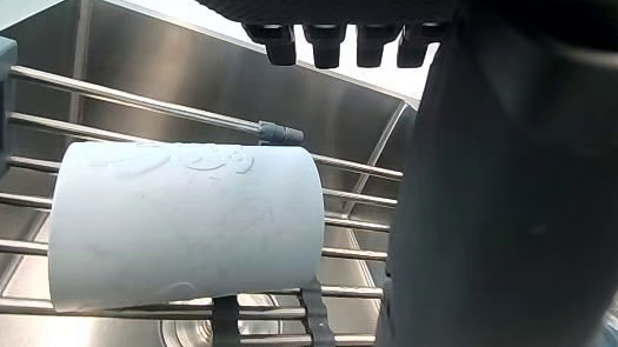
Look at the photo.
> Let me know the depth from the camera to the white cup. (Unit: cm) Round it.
14 cm.
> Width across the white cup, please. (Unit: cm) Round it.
7 cm.
